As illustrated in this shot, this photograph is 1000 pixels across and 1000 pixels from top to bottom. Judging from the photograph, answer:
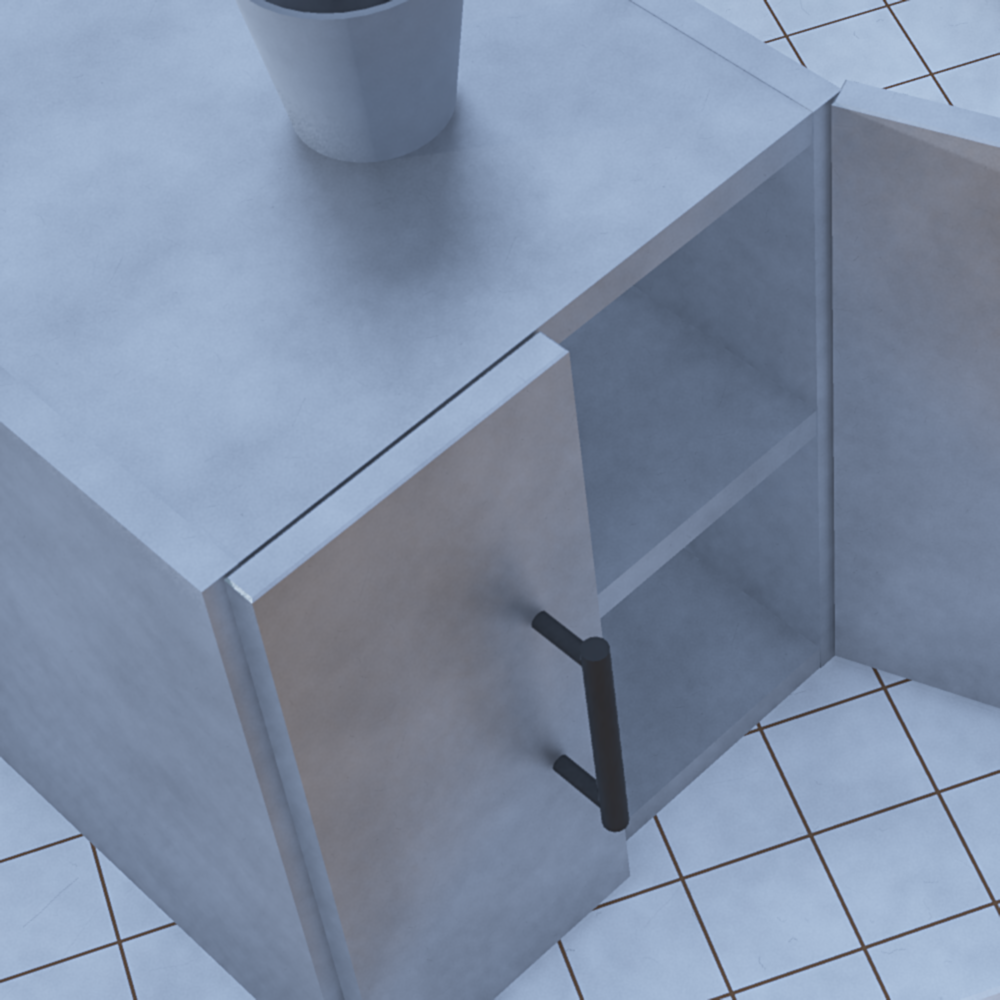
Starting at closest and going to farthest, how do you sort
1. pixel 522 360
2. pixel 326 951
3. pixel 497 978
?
pixel 522 360
pixel 326 951
pixel 497 978

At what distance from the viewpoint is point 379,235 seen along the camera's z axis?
0.99 meters

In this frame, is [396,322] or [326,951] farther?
[326,951]

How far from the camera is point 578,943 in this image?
3.938ft

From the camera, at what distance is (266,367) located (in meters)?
0.96

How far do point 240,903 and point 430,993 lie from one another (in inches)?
3.45

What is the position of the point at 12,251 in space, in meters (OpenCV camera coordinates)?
(-0.173, -0.088, 1.003)

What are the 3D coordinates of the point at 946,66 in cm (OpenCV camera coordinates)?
(23.9, -23.2, 151.1)

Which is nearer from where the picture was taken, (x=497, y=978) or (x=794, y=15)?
(x=497, y=978)

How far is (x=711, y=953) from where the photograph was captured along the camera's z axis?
119.1 centimetres

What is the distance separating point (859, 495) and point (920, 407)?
7.2 centimetres

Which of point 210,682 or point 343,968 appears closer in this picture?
point 210,682

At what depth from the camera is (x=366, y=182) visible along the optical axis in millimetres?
1008

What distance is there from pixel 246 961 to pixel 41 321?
320mm

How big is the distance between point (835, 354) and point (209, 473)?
0.977ft

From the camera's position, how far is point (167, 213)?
100.8cm

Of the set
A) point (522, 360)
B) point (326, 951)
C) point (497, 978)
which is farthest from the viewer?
point (497, 978)

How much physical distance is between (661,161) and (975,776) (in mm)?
367

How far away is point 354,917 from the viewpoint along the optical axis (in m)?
1.06

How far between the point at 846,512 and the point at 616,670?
0.462 feet

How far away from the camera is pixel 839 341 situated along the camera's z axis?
1.11 metres

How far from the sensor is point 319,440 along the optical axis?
3.066ft

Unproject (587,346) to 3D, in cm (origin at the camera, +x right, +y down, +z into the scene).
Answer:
(3.6, -6.4, 117.0)
